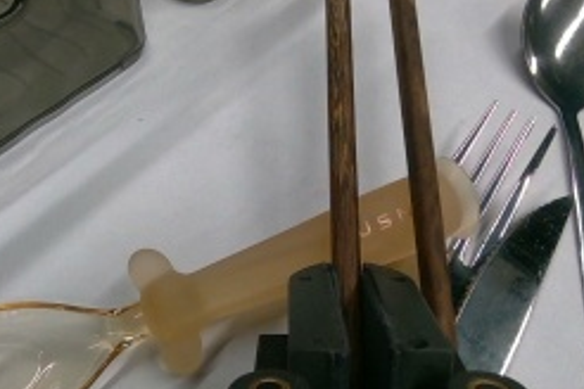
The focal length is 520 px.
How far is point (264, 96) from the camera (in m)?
0.157
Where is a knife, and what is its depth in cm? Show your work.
Position in the image: (513, 276)
Endpoints: (482, 267), (537, 290)
Size in pixels = sqrt((537 - 482)^2 + (290 - 267)^2) = 60 px
Physical size: about 1.5 cm
Distance from the camera = focal length * physical size / size in pixels = 520 * 1.5 / 60 = 13.0 cm
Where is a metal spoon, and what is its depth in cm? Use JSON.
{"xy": [573, 62], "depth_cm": 16.6}
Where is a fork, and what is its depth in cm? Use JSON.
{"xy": [490, 195], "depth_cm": 14.7}
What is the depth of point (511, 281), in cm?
12.9
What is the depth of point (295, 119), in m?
0.153
